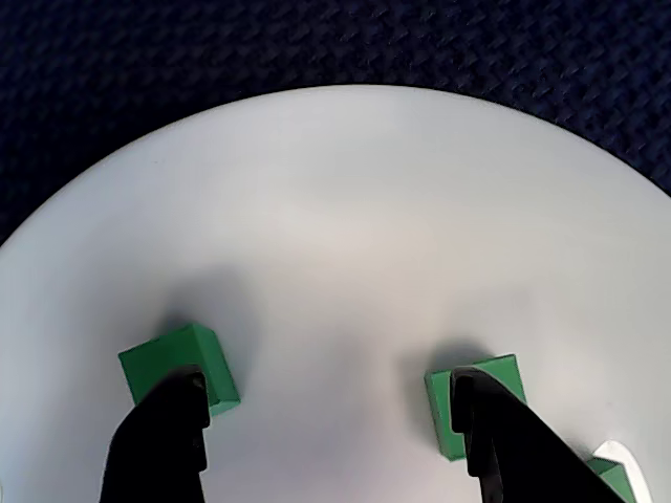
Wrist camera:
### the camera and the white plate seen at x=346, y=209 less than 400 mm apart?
yes

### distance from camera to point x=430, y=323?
152 mm

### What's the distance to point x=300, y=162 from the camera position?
142 mm

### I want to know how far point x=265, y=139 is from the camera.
139 mm

